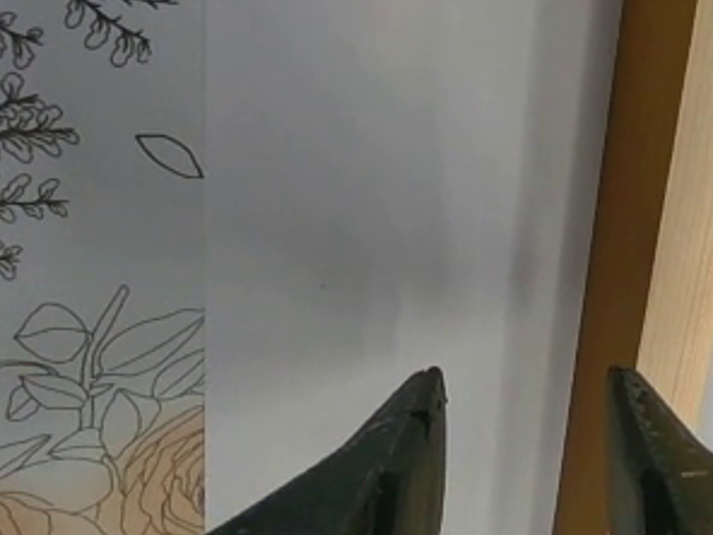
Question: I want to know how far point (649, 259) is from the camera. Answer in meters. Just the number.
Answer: 0.146

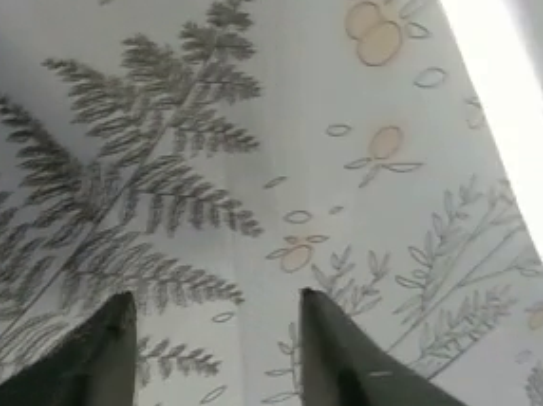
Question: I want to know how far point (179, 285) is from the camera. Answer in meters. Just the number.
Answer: 0.163

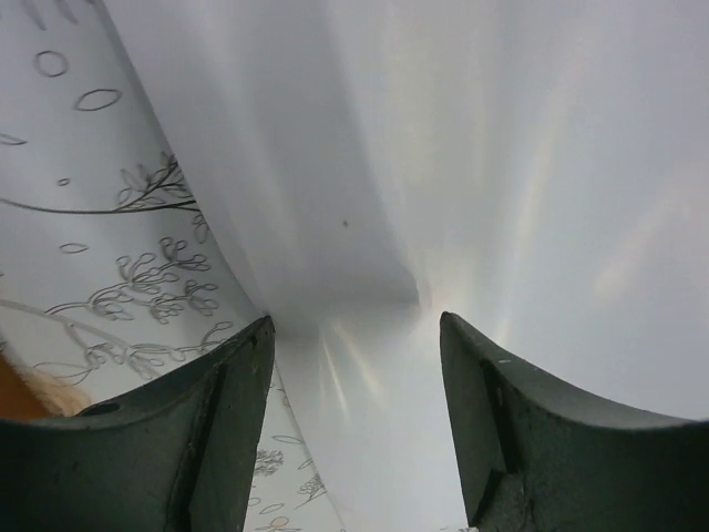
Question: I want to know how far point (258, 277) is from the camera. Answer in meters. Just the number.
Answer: 0.141

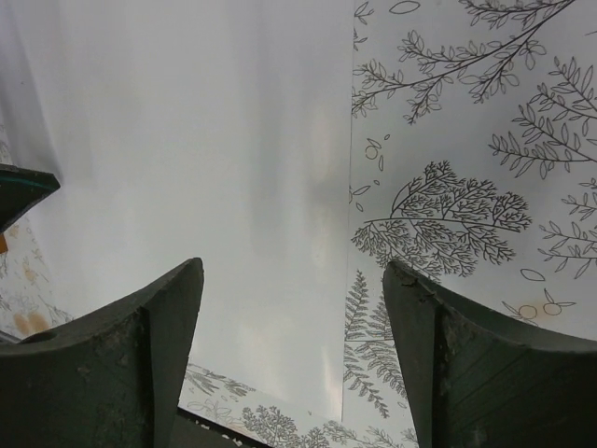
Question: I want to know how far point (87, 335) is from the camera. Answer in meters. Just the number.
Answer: 0.076

